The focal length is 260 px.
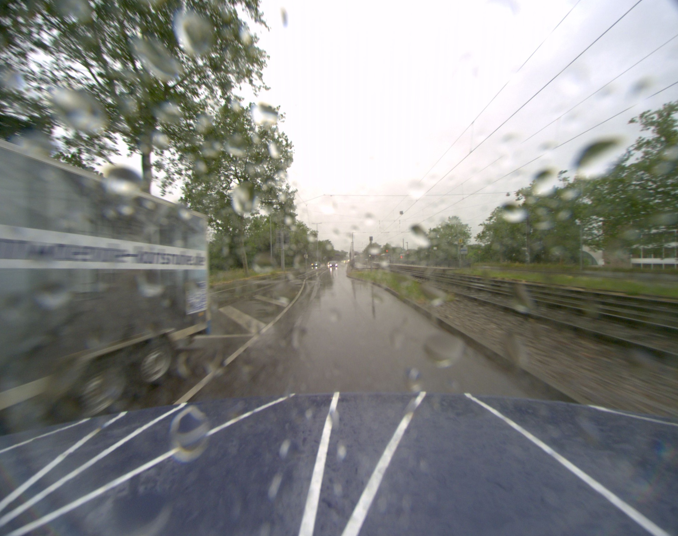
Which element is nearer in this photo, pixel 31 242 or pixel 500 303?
pixel 31 242

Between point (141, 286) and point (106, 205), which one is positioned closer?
point (106, 205)

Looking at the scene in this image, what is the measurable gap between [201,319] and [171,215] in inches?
75.4

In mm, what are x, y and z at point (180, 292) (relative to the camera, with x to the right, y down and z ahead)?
(-2603, 404, 4161)

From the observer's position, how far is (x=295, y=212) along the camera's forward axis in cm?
2533

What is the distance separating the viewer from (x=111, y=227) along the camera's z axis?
298 cm

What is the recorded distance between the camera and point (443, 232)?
64.1 metres

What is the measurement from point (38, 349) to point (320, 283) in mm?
17274

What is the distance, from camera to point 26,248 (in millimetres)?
2219

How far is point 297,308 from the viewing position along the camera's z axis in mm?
9523

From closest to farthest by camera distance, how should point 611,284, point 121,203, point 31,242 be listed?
1. point 31,242
2. point 121,203
3. point 611,284

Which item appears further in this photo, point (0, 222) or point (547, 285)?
point (547, 285)

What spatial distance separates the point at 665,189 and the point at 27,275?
3829 cm

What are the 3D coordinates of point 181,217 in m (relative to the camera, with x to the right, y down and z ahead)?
(-2.65, -0.84, 4.25)

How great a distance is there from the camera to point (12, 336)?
6.86 ft

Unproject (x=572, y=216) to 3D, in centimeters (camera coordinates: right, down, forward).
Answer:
(2977, -651, 3267)

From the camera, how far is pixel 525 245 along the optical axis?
46.5 meters

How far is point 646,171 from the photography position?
20.6 metres

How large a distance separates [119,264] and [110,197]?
0.80 m

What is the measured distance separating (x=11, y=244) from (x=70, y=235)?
1.47ft

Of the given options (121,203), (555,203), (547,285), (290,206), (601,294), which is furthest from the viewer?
(555,203)

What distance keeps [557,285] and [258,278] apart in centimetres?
2204

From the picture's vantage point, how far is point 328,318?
7.53m
